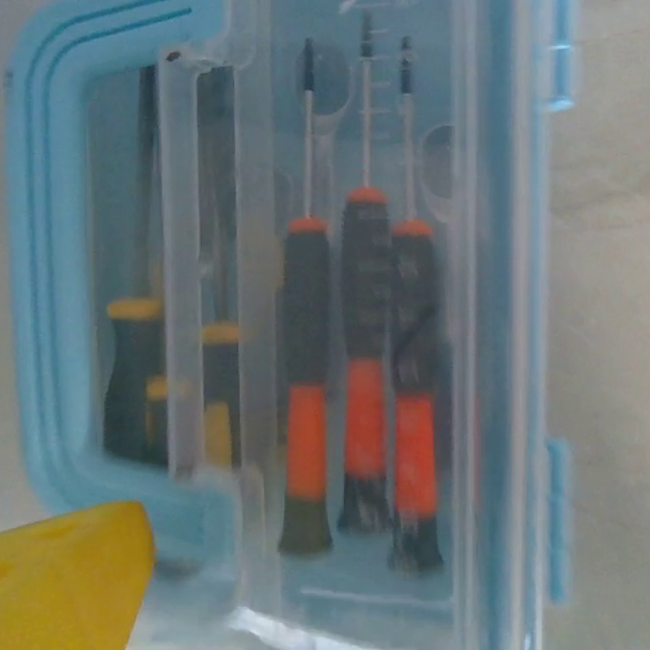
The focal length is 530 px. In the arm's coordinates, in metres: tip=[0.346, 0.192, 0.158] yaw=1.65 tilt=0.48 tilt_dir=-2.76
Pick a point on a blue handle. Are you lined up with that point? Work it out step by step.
Blue handle: at (33, 270)
Spot straight below the gripper: (462, 405)
Offset right in the picture ≈ -0.090 m
Offset up in the picture ≈ 0.048 m
Picture right, in the arm's axes = (cos(yaw), sin(yaw)) = (cos(1.65), sin(1.65)) = (-0.079, 0.997)
Picture up, in the arm's axes = (-sin(yaw), cos(yaw)) = (-0.997, -0.079)
Move = offset right × picture right + offset up × picture up = -0.090 × (-0.079, 0.997) + 0.048 × (-0.997, -0.079) = (-0.041, -0.094) m
New position = tip + move = (0.346, 0.192) + (-0.041, -0.094) = (0.305, 0.098) m
Distance to move = √((-0.041)² + (-0.094)²) = 0.103 m
Lined up (within 0.02 m)? 0.103 ≥ 0.02, so no
